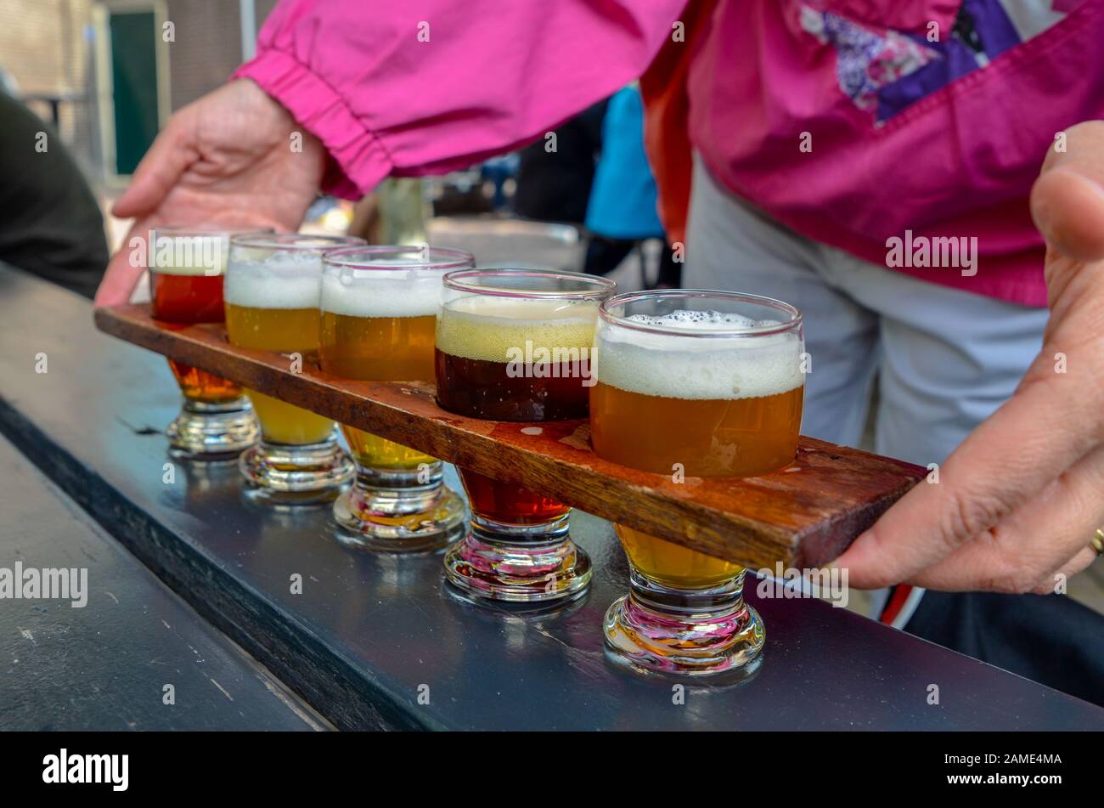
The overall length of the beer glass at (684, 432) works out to 11.9 cm.
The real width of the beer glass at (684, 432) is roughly 6.1 cm.
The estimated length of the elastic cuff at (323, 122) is 7.4 cm.
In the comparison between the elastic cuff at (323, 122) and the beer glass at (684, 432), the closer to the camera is the beer glass.
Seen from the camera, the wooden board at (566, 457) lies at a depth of 48.9 cm.
